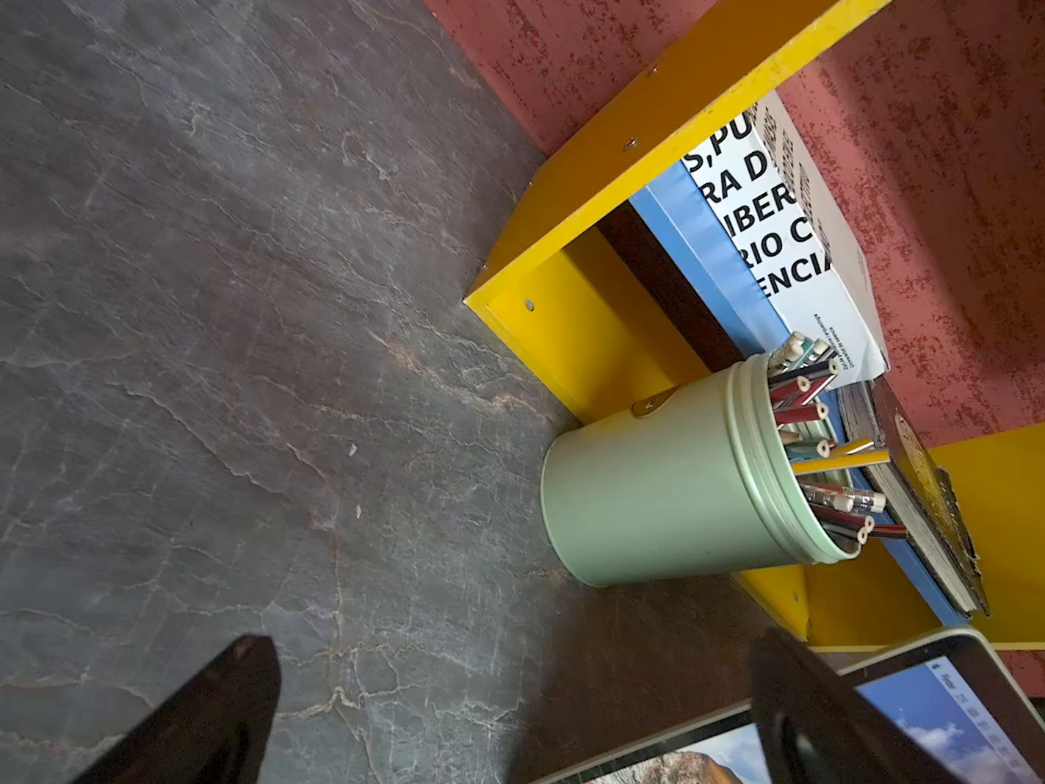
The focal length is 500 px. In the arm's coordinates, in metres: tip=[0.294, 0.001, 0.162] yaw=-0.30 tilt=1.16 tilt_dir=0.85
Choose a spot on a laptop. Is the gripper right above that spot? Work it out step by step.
Laptop: pixel (940, 685)
Spot straight below the gripper: (243, 667)
Gap right in the picture ≈ 0.149 m
Gap up in the picture ≈ -0.006 m
Picture right, in the arm's axes = (cos(yaw), sin(yaw)) = (cos(-0.30), sin(-0.30)) = (0.955, -0.296)
Picture up, in the arm's axes = (-sin(yaw), cos(yaw)) = (0.296, 0.955)
Move = gap right * picture right + gap up * picture up = 0.149 * (0.955, -0.296) + (-0.006) * (0.296, 0.955) = (0.141, -0.050) m
Goal = tip + move = (0.294, 0.001) + (0.141, -0.050) = (0.435, -0.049) m
Length of the move = sqrt(0.141^2 + (-0.050)^2) = 0.150 m
Lined up (within 0.02 m)? 0.150 >= 0.02, so no
